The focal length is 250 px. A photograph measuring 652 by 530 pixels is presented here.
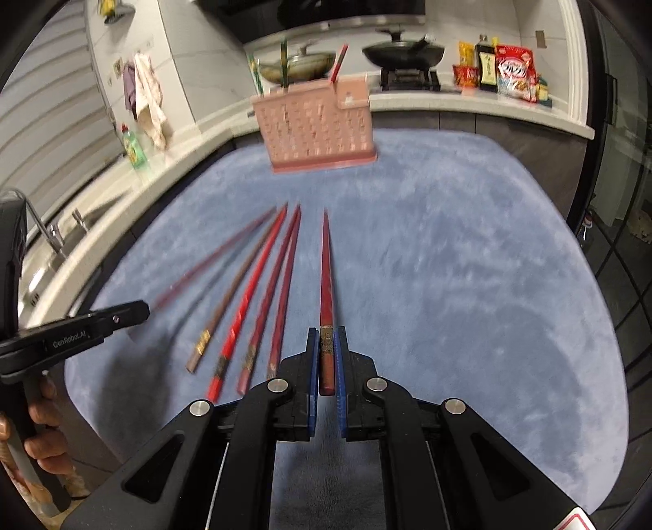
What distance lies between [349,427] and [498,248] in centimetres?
23.3

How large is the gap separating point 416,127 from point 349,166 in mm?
435

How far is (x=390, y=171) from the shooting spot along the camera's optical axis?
0.348 m

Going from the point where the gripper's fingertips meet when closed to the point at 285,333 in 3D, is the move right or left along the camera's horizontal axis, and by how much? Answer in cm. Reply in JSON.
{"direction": "left", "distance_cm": 3.5}

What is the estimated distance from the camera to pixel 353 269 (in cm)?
22.8

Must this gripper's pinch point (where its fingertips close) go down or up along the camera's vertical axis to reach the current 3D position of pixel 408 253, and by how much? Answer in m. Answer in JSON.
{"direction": "up", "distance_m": 0.056}

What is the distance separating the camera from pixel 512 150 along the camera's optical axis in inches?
23.10

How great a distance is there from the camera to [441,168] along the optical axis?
335 mm

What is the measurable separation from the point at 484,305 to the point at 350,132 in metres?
0.315

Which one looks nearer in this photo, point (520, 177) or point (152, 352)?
point (152, 352)

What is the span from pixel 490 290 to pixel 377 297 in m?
0.099

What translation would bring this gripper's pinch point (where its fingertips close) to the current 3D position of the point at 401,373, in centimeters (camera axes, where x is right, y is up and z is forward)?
(4.8, -3.0, 2.7)

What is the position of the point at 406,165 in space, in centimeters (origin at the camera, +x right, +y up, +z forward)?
(12.4, 17.1, 35.8)

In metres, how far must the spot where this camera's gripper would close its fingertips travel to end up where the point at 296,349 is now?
0.063

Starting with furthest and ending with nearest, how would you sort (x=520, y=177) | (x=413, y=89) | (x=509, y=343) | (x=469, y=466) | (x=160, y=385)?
(x=413, y=89) > (x=520, y=177) > (x=160, y=385) > (x=509, y=343) > (x=469, y=466)

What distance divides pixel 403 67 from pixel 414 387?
3.213ft

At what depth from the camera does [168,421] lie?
0.151 meters

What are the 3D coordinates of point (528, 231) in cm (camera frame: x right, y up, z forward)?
(22.7, 4.8, 21.7)

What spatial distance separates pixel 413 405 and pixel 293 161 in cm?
41.4

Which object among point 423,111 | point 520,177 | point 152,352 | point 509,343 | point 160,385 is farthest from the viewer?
point 423,111

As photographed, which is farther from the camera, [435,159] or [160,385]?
[435,159]

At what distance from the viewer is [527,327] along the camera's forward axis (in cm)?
15.1

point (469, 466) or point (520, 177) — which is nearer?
point (469, 466)

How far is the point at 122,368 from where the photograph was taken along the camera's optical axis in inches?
7.49

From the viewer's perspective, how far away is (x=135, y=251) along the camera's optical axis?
347 millimetres

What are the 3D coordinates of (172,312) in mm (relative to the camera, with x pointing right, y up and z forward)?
(-165, -41, 232)

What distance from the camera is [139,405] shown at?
0.529 feet
